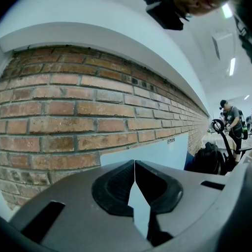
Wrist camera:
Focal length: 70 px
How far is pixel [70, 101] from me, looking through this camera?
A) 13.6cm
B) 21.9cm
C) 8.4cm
B
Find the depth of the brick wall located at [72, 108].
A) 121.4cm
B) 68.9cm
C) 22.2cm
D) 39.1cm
C
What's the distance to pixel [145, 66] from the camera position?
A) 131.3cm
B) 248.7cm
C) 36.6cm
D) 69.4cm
C
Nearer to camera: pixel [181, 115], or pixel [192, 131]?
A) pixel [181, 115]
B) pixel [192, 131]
A
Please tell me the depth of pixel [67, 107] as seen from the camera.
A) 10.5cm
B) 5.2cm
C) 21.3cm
C
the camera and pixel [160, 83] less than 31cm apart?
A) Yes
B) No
B
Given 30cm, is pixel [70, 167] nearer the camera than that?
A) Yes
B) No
A
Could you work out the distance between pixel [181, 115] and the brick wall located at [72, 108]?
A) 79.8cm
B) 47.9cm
A
